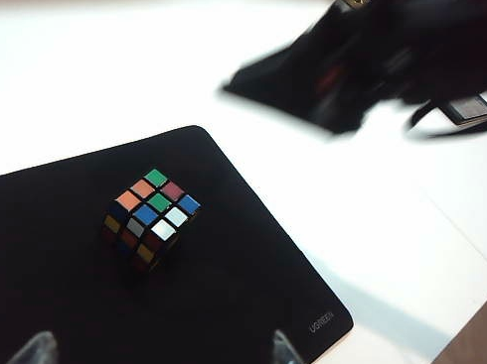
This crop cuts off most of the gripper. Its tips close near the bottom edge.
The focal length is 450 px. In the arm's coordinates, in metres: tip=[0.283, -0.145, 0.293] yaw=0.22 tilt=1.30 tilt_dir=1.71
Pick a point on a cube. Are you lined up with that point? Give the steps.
Cube: at (144, 219)
Spot straight below the gripper: below the picture
Error right in the picture ≈ 0.022 m
Error up in the picture ≈ 0.193 m
Picture right, in the arm's axes = (cos(yaw), sin(yaw)) = (cos(0.22), sin(0.22)) = (0.976, 0.218)
Picture up, in the arm's axes = (-sin(yaw), cos(yaw)) = (-0.218, 0.976)
Move = error right · picture right + error up · picture up = 0.022 · (0.976, 0.218) + 0.193 · (-0.218, 0.976) = (-0.021, 0.193) m
New position = tip + move = (0.283, -0.145) + (-0.021, 0.193) = (0.262, 0.048) m
Distance to move = √((-0.021)² + 0.193²) = 0.194 m
Lined up (within 0.02 m)? 0.194 ≥ 0.02, so no
